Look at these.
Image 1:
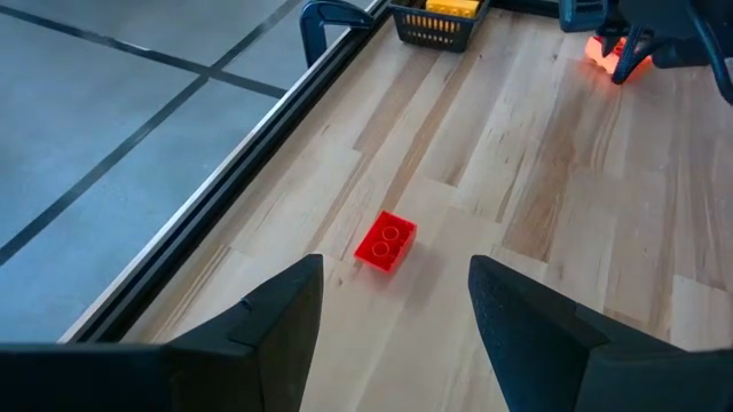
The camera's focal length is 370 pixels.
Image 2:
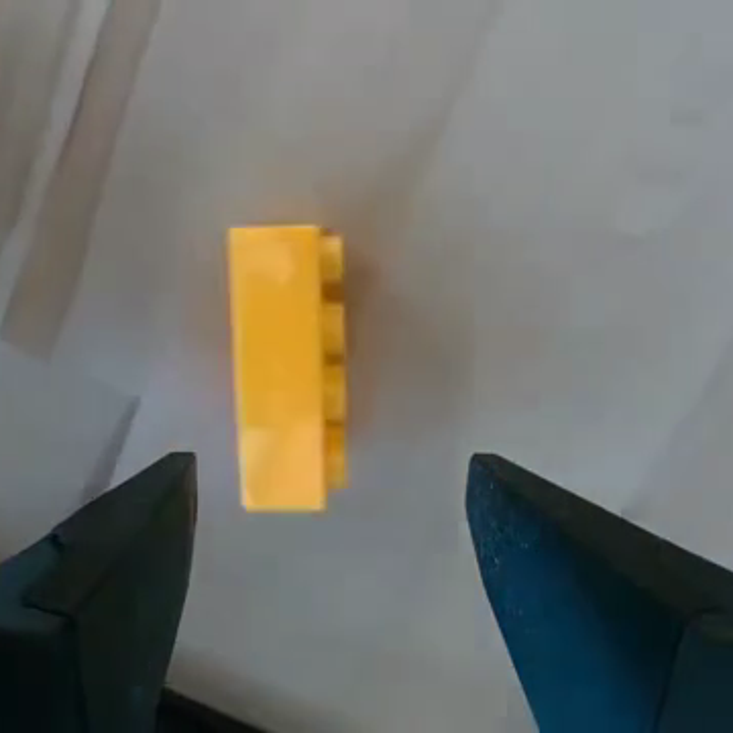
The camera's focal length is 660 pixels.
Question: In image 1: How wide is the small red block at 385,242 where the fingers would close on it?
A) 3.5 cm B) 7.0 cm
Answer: A)

